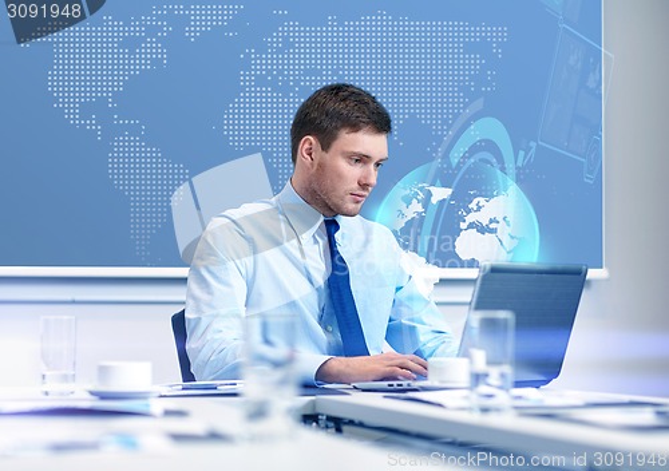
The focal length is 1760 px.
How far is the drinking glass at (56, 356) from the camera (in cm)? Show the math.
Edges: (58, 316), (58, 395)
Physical size ~ 12.6 cm
Size in pixels = 395 - 316 = 79 px
Distance from the camera = focal length * physical size / size in pixels = 1760 * 12.6 / 79 = 280.7 cm
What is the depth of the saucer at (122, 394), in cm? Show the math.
Edges: (90, 394), (158, 394)
Physical size ~ 10.3 cm
Size in pixels = 158 - 90 = 68 px
Distance from the camera = focal length * physical size / size in pixels = 1760 * 10.3 / 68 = 266.6 cm
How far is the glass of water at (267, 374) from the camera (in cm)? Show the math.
Edges: (268, 312), (271, 438)
Physical size ~ 15.6 cm
Size in pixels = sqrt((271 - 268)**2 + (438 - 312)**2) = 126 px
Distance from the camera = focal length * physical size / size in pixels = 1760 * 15.6 / 126 = 217.9 cm
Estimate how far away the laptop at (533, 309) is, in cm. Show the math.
Edges: (463, 325), (573, 324)
Physical size ~ 18.4 cm
Size in pixels = sqrt((573 - 463)**2 + (325 - 324)**2) = 110 px
Distance from the camera = focal length * physical size / size in pixels = 1760 * 18.4 / 110 = 294.4 cm
